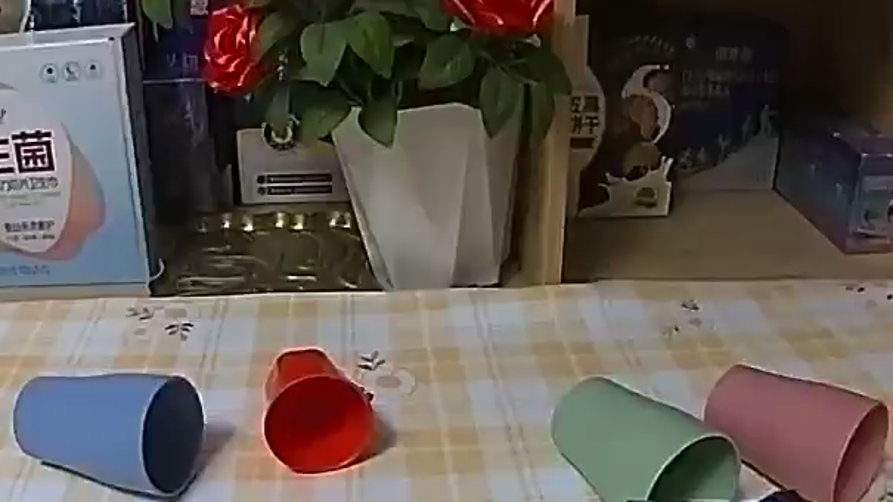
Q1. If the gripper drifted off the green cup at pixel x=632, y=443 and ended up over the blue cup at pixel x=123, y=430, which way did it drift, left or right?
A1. Left.

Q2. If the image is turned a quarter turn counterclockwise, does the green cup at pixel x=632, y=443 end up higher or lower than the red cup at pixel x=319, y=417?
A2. Higher.

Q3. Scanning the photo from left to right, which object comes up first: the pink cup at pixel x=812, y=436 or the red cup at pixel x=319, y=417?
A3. The red cup.

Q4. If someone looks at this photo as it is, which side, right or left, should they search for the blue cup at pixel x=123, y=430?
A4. Left.

